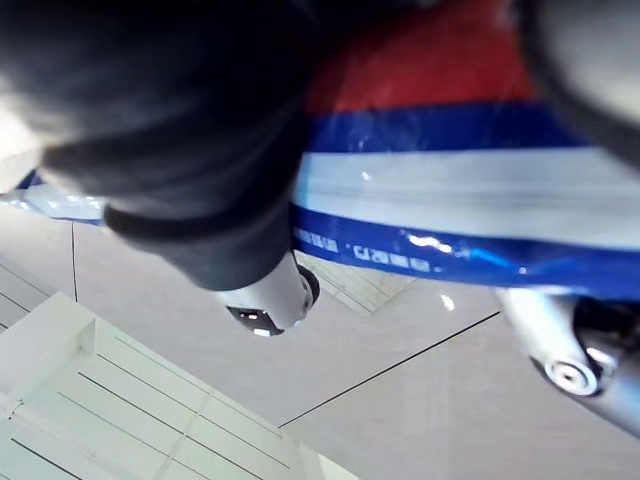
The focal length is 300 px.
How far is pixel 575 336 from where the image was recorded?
7.1cm

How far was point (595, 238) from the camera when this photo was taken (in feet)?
0.24

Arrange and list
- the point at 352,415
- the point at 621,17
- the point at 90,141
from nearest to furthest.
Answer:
the point at 621,17 < the point at 90,141 < the point at 352,415

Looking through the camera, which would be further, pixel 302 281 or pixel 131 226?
pixel 302 281

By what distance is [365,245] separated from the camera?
0.08 meters

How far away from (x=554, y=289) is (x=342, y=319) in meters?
0.44

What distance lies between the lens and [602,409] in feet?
0.26

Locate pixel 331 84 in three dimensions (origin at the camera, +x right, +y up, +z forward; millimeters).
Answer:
(4, 35, 63)

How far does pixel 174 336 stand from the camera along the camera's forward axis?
2.444 ft

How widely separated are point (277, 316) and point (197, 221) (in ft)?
0.22

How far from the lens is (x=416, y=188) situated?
6.4 centimetres

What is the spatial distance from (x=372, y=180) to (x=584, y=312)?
0.06 metres

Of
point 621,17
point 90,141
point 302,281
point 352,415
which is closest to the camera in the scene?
point 621,17

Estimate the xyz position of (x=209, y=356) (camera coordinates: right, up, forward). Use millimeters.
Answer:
(-250, -256, 737)

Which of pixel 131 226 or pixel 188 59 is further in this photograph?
pixel 131 226

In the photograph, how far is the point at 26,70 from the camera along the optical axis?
0.149 ft

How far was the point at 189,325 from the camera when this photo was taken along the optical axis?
2.259 feet

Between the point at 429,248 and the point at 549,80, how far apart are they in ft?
0.13

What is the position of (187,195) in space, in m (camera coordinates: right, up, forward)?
(-0.029, 0.013, 0.071)

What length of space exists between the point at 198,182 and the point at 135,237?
0.109ft

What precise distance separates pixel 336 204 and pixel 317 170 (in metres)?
0.01

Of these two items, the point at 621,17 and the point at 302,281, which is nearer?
the point at 621,17

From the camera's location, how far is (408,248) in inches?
3.03
